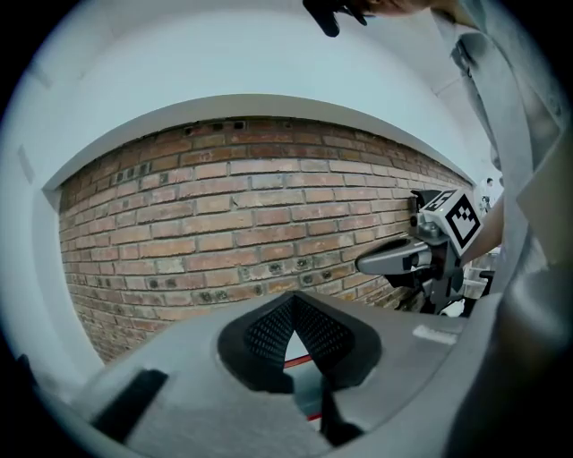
- What's the depth to pixel <382, 180>? (Unit: centimetres) A rough figure will do. Leave out the unit.
= 55
- What distance separates pixel <380, 216> from the camera? (Unit: centimetres) A rough figure will do. Leave out the unit.
= 54
- Tell me how far into the scene pixel <335, 267> sits, measured from the camera. (Unit: centimetres) A rough figure will do. Leave out the unit.
= 49
- If you measured from the camera, would pixel <302, 145> or pixel <372, 207> be closer?
= pixel <302, 145>
- Along the viewing direction, how far away is pixel <226, 140>? (Unit: centimetres) A rough figure will do. Leave out the unit.
= 40
